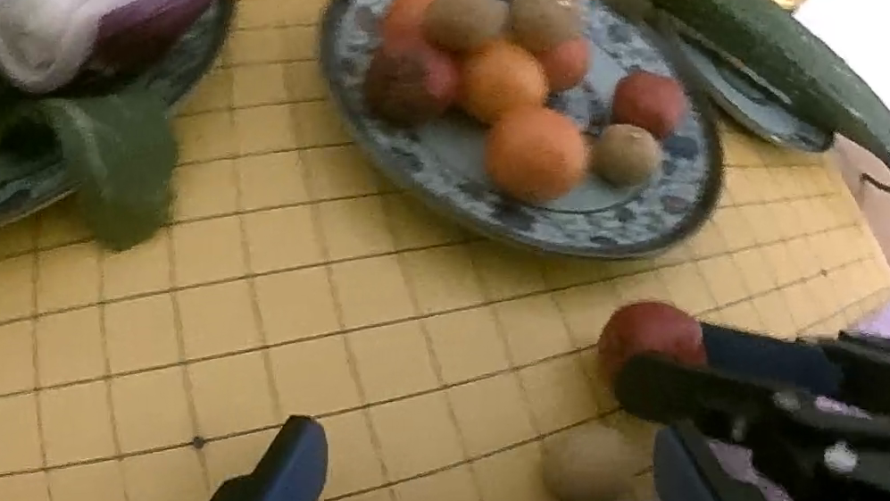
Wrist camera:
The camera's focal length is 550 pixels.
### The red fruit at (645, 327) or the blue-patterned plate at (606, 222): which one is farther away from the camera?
The blue-patterned plate

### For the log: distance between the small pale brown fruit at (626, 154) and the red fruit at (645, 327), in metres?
About 0.071 m

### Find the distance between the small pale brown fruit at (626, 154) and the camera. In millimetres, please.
About 190 mm

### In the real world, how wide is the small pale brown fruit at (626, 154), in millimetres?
About 24 mm

